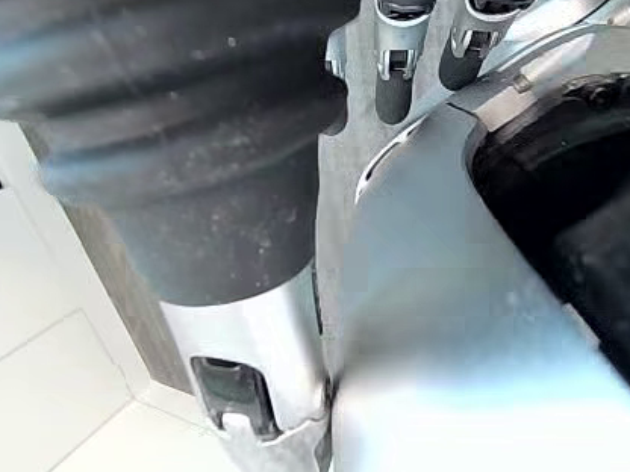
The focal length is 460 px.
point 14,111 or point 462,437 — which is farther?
point 462,437

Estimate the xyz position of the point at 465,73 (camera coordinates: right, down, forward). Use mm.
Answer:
(59, -63, 184)

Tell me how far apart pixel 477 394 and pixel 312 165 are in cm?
5.9

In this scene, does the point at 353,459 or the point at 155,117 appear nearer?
the point at 155,117

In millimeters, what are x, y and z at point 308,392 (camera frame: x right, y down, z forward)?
(-1, 26, 75)

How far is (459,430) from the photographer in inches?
3.33

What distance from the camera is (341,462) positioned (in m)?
0.081

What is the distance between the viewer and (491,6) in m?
0.134

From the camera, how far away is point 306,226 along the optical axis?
0.212 feet

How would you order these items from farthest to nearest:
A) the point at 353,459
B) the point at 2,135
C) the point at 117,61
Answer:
1. the point at 2,135
2. the point at 353,459
3. the point at 117,61

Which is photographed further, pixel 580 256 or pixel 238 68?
pixel 580 256

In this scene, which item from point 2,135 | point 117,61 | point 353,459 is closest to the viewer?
point 117,61

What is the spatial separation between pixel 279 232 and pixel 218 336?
0.019 m

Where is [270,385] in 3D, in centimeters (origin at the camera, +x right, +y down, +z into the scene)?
(-0.7, 2.3, 7.1)

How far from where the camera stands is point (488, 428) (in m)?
0.083

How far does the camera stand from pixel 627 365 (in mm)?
84

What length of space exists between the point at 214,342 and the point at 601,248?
0.276 feet

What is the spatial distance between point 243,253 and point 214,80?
22 mm

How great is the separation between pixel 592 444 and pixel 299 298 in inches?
2.18

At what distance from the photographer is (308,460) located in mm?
81

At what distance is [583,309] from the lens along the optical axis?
0.096m

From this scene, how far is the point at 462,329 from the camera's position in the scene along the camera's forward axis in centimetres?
10.5
